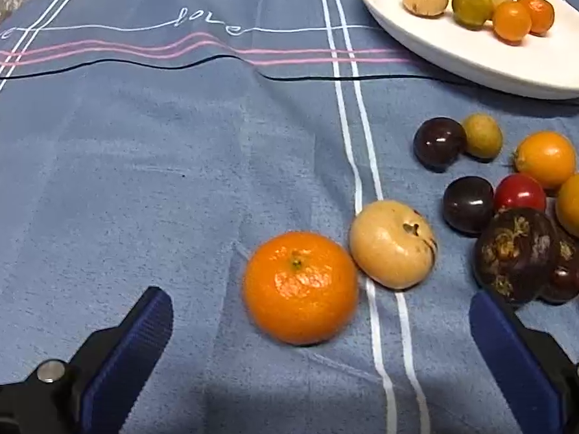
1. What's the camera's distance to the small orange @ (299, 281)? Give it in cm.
Somewhere near 14.2 cm.
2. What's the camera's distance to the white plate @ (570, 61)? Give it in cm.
Somewhere near 31.4 cm.
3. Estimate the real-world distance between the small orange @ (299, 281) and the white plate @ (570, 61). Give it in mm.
It's about 336 mm.
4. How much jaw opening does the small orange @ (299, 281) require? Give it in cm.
It's about 4.4 cm across.
